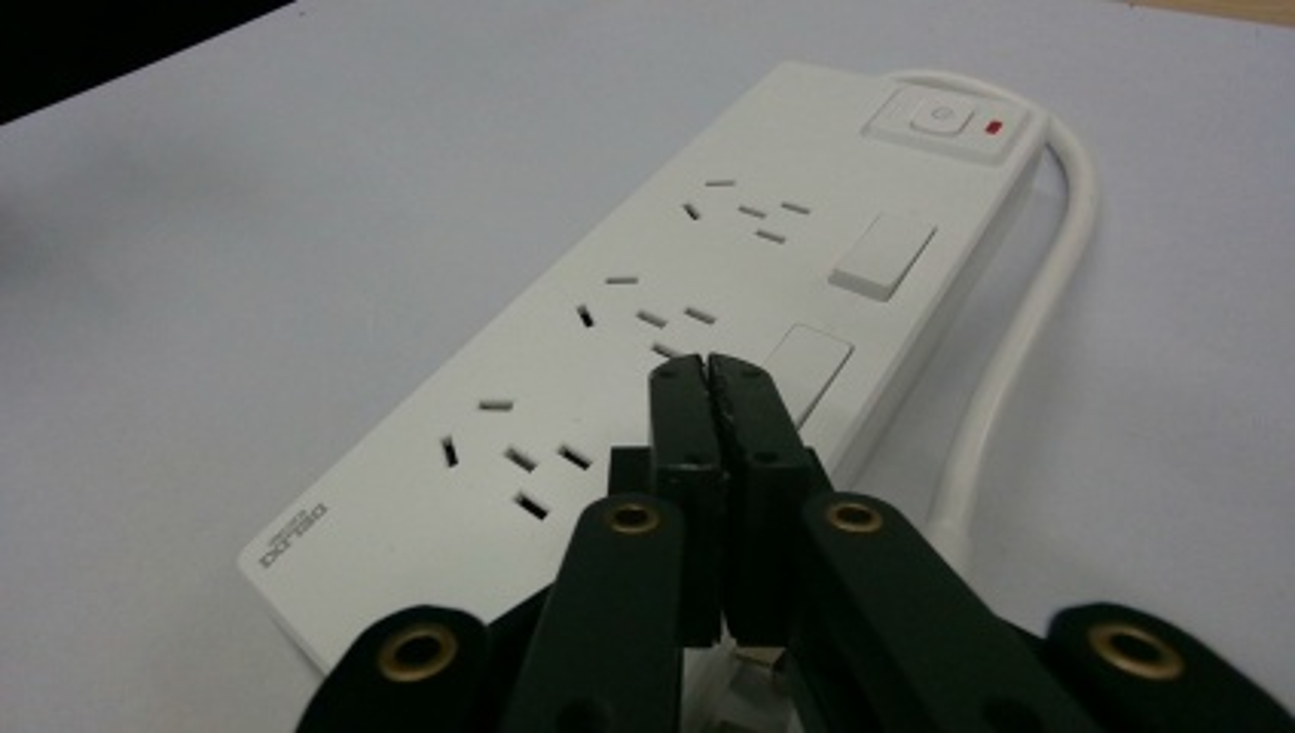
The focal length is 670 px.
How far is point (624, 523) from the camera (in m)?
0.072
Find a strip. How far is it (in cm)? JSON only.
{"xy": [658, 349], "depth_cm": 14.5}
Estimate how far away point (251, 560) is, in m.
0.124
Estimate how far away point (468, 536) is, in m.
0.121
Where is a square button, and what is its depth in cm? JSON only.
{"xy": [930, 114], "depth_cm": 18.5}
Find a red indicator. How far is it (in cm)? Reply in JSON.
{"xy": [994, 129], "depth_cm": 17.6}
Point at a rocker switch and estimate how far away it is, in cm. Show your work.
Position in the image: (810, 368)
Endpoints: (776, 351), (827, 386)
Apparent span = sqrt((827 - 776)^2 + (386 - 351)^2) = 62 px
Real span: about 1.3 cm
Depth = focal length * real span / apparent span = 670 * 1.3 / 62 = 14.0 cm
